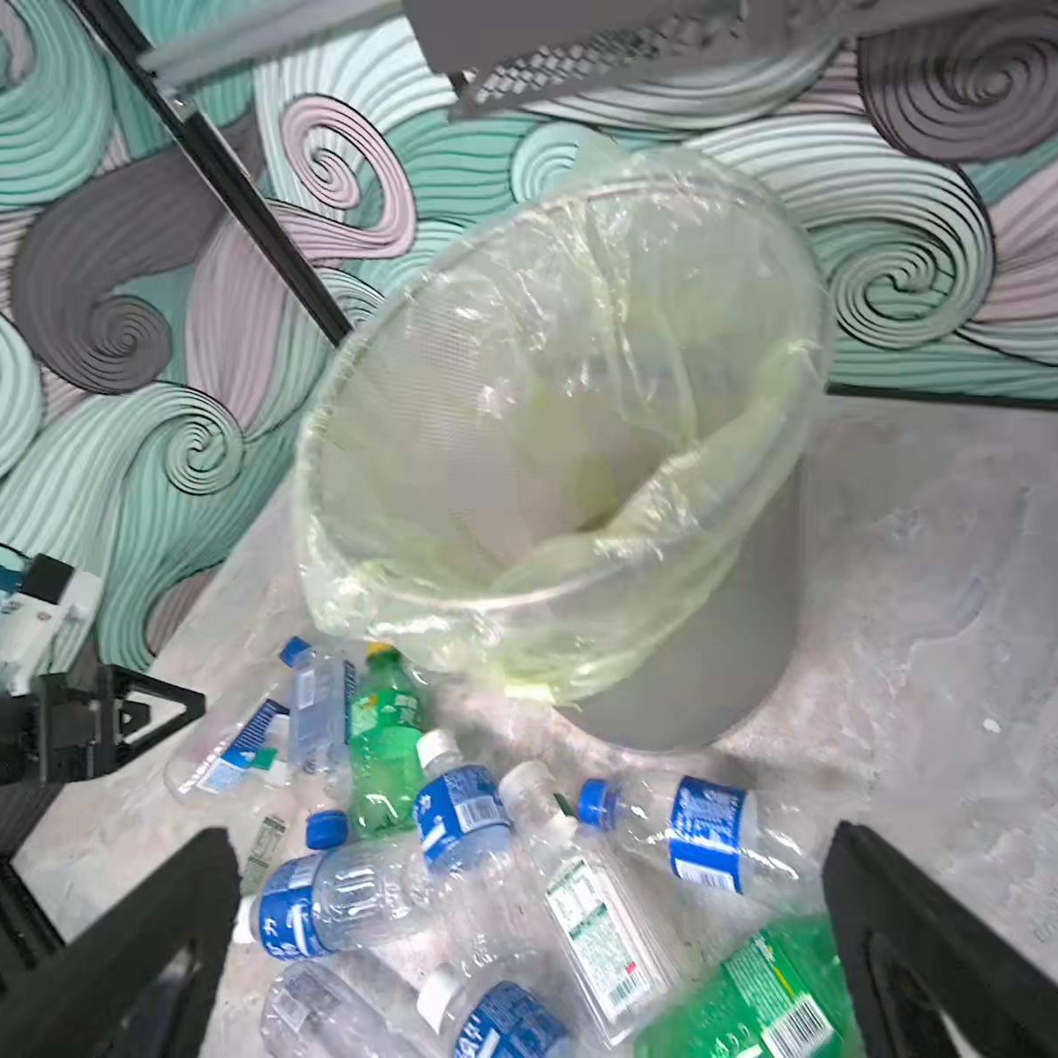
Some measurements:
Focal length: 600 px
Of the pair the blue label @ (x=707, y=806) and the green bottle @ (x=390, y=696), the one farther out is the green bottle.
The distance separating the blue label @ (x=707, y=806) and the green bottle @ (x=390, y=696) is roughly 26.4 cm.
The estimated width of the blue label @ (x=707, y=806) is 4.0 cm.
